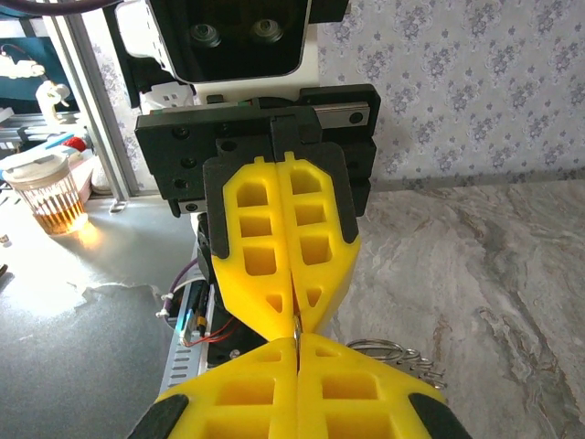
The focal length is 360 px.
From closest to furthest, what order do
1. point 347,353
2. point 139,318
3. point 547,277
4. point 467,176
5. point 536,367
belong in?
point 347,353 → point 536,367 → point 139,318 → point 547,277 → point 467,176

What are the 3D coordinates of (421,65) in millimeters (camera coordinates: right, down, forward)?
(226, -273, 626)

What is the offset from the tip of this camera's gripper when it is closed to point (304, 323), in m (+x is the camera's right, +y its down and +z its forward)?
(0.002, -0.004, 0.017)

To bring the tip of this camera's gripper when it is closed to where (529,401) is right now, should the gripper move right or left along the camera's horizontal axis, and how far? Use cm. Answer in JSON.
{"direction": "right", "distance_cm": 24.7}

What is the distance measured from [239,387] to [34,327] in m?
0.528

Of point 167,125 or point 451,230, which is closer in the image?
point 167,125

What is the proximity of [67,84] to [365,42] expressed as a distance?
33.05 inches

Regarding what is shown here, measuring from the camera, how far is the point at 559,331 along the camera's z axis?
43.6 centimetres

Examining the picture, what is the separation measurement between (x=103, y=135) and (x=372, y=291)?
0.535 metres

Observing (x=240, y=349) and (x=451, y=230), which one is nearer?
(x=240, y=349)

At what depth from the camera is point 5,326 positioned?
46.9cm

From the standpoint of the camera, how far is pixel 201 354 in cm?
43.1

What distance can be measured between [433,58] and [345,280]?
625mm

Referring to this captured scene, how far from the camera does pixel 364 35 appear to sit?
0.591 m

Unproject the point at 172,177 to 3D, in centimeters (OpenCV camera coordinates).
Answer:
(-5.2, -1.8, 15.3)

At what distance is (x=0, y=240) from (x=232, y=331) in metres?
0.469

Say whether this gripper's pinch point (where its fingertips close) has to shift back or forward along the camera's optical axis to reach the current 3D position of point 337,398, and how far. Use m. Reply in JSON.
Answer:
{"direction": "back", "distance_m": 0.020}

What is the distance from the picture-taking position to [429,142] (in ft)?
2.348

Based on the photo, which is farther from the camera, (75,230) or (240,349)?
(75,230)

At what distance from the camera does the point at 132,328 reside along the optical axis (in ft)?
1.519

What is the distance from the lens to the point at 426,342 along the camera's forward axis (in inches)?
16.99

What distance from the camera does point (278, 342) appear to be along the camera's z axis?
3.40 inches

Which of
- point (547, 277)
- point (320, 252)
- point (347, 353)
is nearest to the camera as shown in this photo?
point (347, 353)

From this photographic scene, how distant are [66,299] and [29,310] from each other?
46mm

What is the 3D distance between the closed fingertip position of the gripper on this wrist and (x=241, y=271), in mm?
33

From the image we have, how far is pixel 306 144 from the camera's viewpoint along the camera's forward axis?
13.5cm

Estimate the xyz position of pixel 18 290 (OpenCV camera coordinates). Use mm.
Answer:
(-406, 104, 522)
